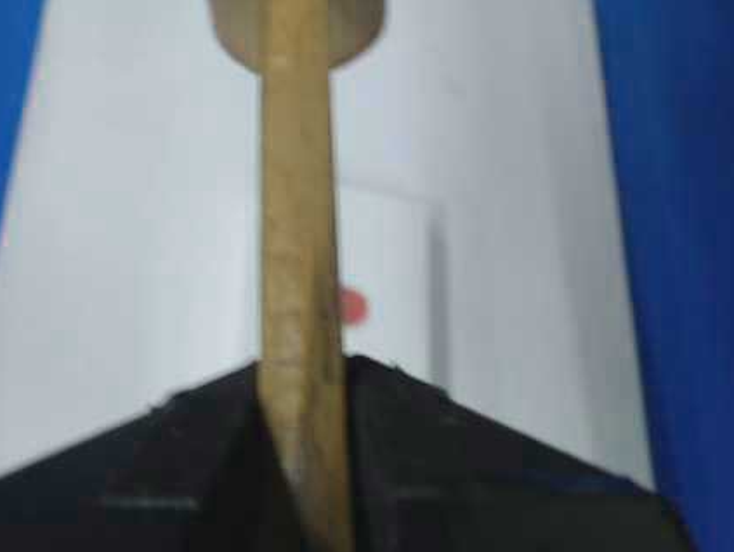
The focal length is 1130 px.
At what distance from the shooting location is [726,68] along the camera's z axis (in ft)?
1.63

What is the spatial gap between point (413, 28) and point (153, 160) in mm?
131

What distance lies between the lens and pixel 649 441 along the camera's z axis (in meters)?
0.39

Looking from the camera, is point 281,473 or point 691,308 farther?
point 691,308

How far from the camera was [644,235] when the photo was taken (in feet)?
1.44

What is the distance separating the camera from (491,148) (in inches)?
17.53

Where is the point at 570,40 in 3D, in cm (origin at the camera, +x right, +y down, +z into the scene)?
(8.6, -10.0, 48.6)

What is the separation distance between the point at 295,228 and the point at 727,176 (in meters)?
0.36

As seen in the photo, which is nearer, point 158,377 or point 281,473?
point 281,473

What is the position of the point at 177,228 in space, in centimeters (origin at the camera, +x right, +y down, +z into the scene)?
(-6.6, -1.7, 39.1)

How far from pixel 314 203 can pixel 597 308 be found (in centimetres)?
29.3

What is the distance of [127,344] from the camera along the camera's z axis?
0.36 metres

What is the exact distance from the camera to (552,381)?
0.40 metres

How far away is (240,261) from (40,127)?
0.09m

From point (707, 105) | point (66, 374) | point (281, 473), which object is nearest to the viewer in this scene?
point (281, 473)

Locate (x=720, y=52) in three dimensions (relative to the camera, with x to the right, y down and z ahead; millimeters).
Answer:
(154, -97, 503)

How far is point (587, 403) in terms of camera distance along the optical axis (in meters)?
0.40

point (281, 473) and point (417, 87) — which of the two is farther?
point (417, 87)

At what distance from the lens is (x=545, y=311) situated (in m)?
0.41

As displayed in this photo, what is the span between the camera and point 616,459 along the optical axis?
1.264 feet

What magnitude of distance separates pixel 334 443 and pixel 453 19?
375 millimetres

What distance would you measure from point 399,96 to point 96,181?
0.13 meters

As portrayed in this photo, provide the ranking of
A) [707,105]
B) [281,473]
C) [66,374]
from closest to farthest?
[281,473] → [66,374] → [707,105]
